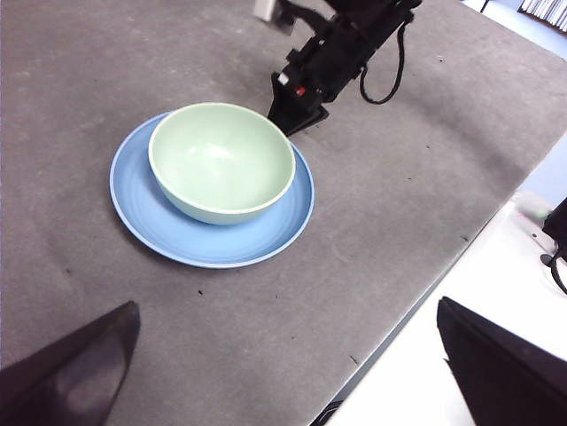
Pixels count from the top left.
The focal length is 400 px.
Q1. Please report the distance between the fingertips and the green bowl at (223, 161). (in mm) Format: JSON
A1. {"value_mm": 359}

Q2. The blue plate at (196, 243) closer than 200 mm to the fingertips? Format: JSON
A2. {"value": false}

